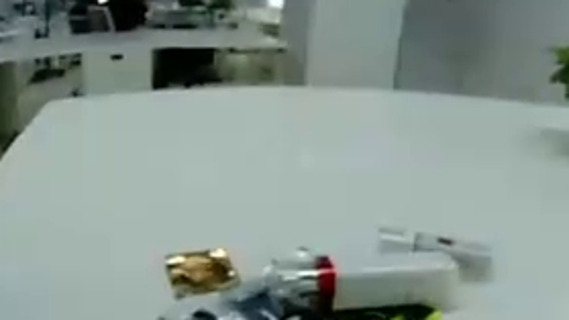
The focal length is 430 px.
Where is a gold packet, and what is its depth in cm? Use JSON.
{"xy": [204, 272], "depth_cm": 39.1}
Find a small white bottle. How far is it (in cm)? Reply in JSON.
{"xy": [404, 278], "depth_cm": 36.0}
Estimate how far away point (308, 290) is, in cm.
34.0
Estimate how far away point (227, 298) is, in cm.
36.1
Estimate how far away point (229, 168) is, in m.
0.619
